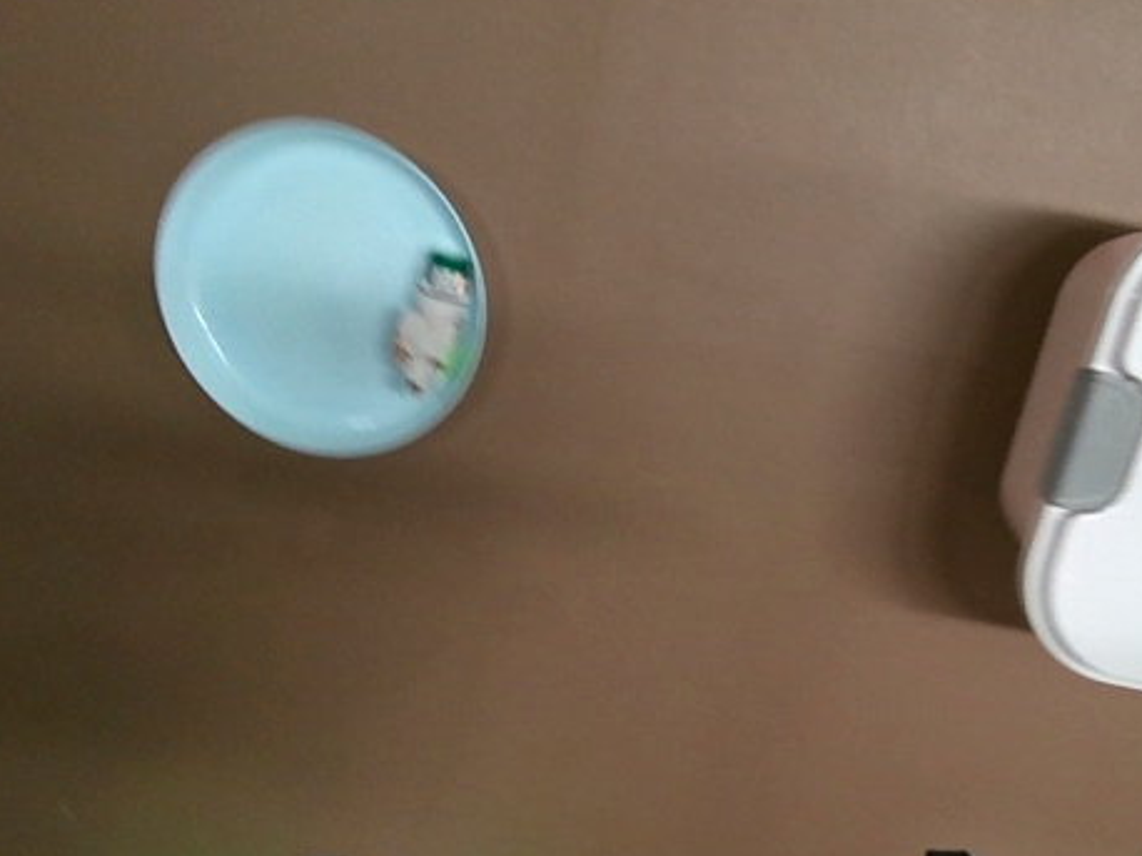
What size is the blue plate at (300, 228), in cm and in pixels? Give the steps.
Physical size: about 19.1 cm
Edges: (193, 160), (445, 413)
Apparent size = sqrt((445 - 193)^2 + (413 - 160)^2) = 357 px
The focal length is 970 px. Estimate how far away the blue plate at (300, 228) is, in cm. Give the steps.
Distance from the camera = focal length * physical size / apparent size = 970 * 19.1 / 357 = 51.9 cm
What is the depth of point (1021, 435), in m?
0.563
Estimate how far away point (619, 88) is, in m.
0.529
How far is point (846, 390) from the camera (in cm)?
58.5
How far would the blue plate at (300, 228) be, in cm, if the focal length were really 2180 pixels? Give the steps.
Distance from the camera = focal length * physical size / apparent size = 2180 * 19.1 / 357 = 116.6 cm
